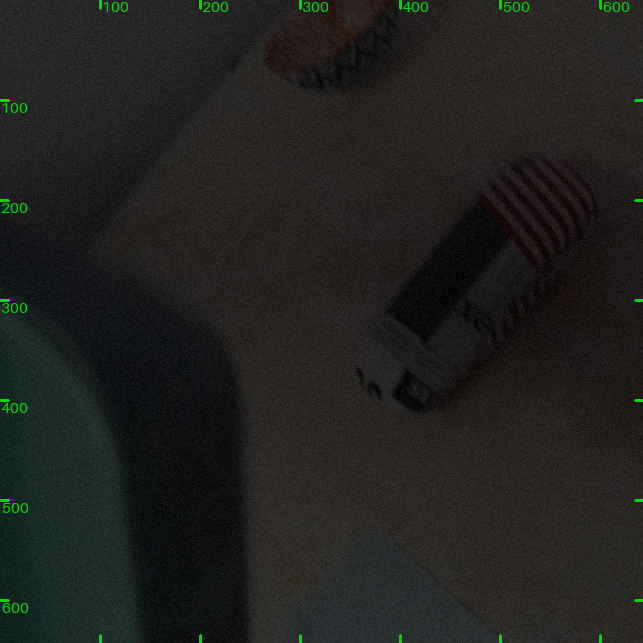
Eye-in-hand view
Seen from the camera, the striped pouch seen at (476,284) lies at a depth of 37.6 centimetres.
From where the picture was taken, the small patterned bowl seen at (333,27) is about 62.3 centimetres away.
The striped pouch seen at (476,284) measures 5.7 centimetres across.
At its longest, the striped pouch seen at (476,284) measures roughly 15.6 centimetres.
